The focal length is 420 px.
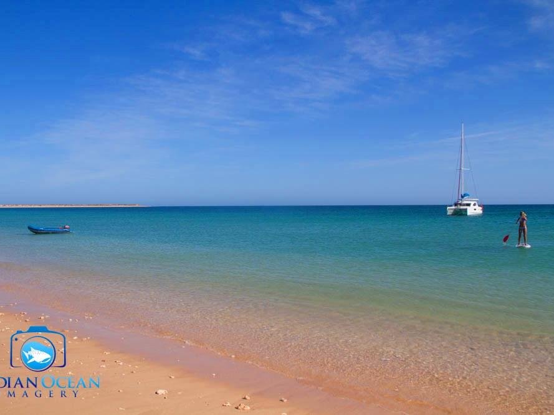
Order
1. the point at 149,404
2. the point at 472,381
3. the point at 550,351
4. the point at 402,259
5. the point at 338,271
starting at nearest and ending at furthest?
the point at 149,404 → the point at 472,381 → the point at 550,351 → the point at 338,271 → the point at 402,259

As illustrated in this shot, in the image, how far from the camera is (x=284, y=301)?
1160 centimetres

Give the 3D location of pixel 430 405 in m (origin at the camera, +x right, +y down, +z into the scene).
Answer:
(2.14, 2.76, 5.76)

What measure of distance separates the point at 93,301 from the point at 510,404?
10.5m

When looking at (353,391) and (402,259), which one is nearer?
(353,391)

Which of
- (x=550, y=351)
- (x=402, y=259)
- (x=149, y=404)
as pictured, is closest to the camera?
(x=149, y=404)

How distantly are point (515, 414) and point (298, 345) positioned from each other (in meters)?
3.78

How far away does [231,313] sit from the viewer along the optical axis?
34.2 feet

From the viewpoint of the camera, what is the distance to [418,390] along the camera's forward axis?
6190mm

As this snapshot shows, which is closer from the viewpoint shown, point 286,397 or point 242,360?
point 286,397

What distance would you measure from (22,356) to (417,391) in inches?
247

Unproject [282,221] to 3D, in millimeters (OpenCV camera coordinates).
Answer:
(896, 2311, 65805)

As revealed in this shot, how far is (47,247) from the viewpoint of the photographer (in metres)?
27.9

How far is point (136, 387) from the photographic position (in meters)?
5.80

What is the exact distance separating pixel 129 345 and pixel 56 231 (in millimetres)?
36972

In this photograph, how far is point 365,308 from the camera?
1075 cm

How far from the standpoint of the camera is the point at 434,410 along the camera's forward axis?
5631mm

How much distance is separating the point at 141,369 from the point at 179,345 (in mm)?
1499

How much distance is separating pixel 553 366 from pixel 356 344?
334 centimetres

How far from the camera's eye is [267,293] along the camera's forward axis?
12565 mm

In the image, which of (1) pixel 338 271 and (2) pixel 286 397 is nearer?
(2) pixel 286 397

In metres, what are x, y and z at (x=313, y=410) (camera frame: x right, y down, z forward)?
(0.48, 2.68, 5.45)

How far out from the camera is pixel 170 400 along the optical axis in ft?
17.9
